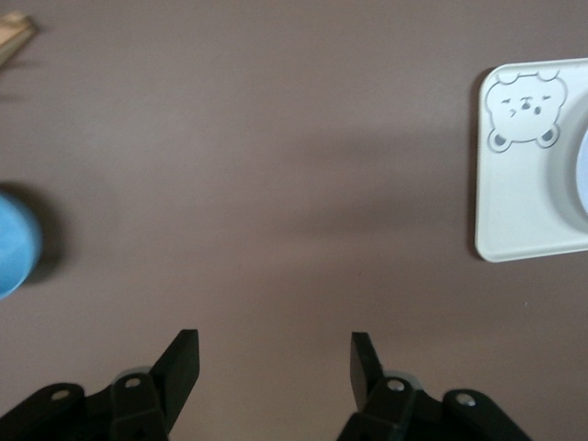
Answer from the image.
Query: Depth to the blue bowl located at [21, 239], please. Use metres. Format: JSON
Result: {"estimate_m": 0.432}
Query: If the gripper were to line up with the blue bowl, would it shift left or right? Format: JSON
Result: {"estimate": "left"}
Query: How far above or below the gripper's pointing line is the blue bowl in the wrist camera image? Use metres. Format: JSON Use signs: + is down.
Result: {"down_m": -0.021}
